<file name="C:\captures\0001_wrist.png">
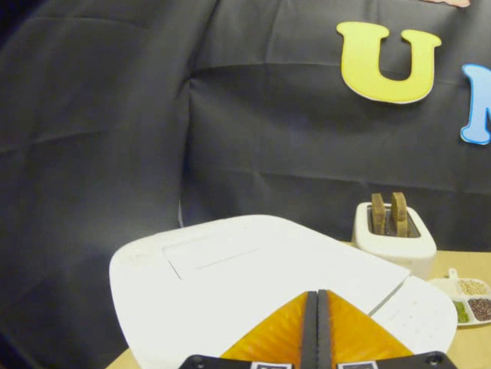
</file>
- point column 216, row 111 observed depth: 33.1 in
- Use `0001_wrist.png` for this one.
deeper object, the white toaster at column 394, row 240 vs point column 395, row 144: Point column 395, row 144
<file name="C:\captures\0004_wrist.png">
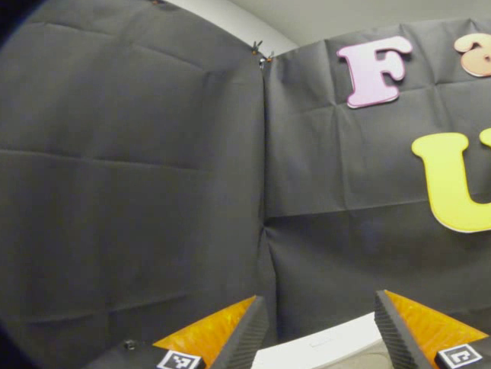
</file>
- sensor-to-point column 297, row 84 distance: 38.1 in
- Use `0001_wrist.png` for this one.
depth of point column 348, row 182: 27.5 in
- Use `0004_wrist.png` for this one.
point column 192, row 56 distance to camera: 31.4 in
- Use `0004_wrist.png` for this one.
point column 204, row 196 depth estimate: 29.2 in
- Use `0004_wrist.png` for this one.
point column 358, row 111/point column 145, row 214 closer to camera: Point column 145, row 214
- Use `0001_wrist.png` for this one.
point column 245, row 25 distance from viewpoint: 30.2 in
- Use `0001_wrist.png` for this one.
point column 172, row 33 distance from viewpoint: 28.3 in
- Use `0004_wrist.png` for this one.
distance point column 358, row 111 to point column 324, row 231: 19.4 in
